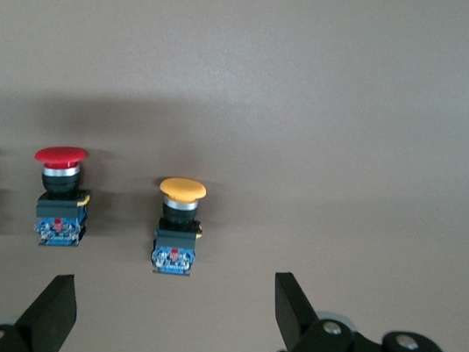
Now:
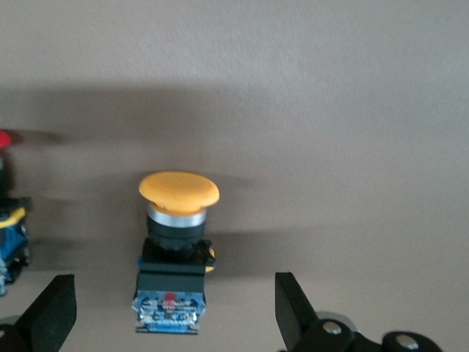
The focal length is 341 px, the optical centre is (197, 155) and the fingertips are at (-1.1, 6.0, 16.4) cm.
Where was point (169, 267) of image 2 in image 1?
[175, 233]
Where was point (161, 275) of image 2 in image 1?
[170, 237]
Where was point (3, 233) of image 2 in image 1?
[79, 209]
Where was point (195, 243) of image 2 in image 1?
[191, 220]
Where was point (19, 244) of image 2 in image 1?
[83, 217]
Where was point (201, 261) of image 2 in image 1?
[193, 231]
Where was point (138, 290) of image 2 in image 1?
[156, 245]
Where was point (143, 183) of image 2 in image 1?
[162, 183]
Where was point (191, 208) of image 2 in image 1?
[190, 199]
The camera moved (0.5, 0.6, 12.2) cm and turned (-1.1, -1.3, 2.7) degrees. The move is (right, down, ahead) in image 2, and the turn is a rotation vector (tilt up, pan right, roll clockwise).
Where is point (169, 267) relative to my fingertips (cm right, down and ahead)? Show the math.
In image 1: (175, 233)
Lens distortion: small
Corrected for the turn = (175, 233) rotated by (1.1, 1.3, -2.7) degrees = (186, 227)
Shift in y = 227 - 267 = -40 px
Pixels from centre = 227 - 155 = 72 px
Depth = (focal length * move down - pixels from centre * move ahead) / shift = (341 * 0.6 - 72 * 12.2) / (-40) = (204.6 - 878.4) / (-40) = -673.8 / (-40) = 16.8 cm
Right of the camera = (x - centre x) * depth / focal length = (169 - 197) * 16.8 / 341 = -1.4 cm
Down from the camera = (y - centre y) * depth / focal length = (267 - 155) * 16.8 / 341 = 5.5 cm
Offset = (right, down, depth) - fingertips = (-1.4, 5.5, 16.8) - (-1.1, 6.0, 16.4) = (-0.3, -0.5, 0.4) cm
Would the fingertips close on that exact spot? yes
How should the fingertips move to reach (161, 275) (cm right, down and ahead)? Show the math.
In image 1: (170, 237)
Lens distortion: small
Corrected for the turn = (170, 237) rotated by (1.1, 1.3, -2.7) degrees = (182, 231)
Shift in y = 231 - 275 = -44 px
Pixels from centre = 231 - 155 = 76 px
Depth = (focal length * move down - pixels from centre * move ahead) / shift = (341 * 0.6 - 76 * 12.2) / (-44) = (204.6 - 927.2) / (-44) = -722.6 / (-44) = 16.4 cm
Right of the camera = (x - centre x) * depth / focal length = (161 - 197) * 16.4 / 341 = -1.7 cm
Down from the camera = (y - centre y) * depth / focal length = (275 - 155) * 16.4 / 341 = 5.8 cm
Offset = (right, down, depth) - fingertips = (-1.7, 5.8, 16.4) - (-1.1, 6.0, 16.4) = (-0.6, -0.2, 0.0) cm
Would the fingertips close on that exact spot? yes
